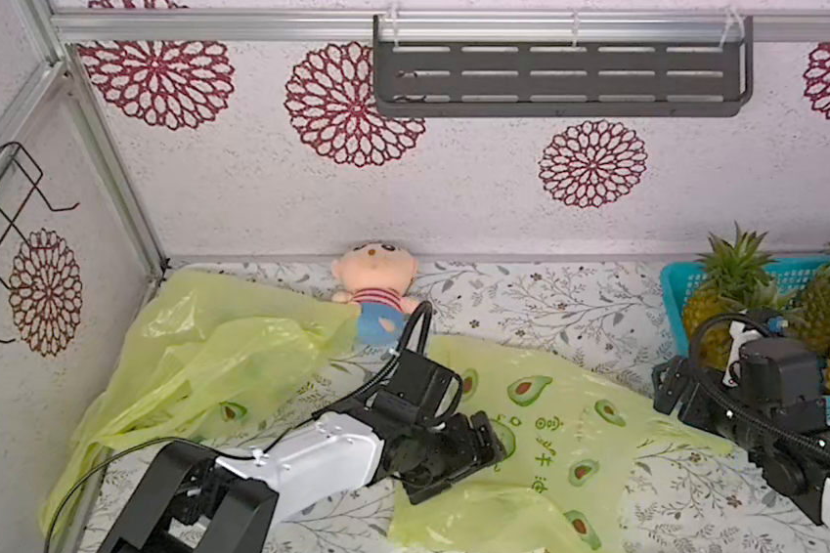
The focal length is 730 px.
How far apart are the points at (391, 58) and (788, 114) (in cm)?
59.1
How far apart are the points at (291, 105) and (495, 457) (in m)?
0.59
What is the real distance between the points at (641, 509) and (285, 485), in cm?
55.8
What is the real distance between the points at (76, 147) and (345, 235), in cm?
41.7
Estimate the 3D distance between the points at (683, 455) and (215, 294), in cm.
71.0
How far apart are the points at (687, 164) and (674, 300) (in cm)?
24.3
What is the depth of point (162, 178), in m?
1.15
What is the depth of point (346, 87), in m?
1.03
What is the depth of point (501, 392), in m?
0.99
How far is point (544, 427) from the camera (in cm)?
94.6
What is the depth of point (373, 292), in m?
1.10
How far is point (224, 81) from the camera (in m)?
1.02
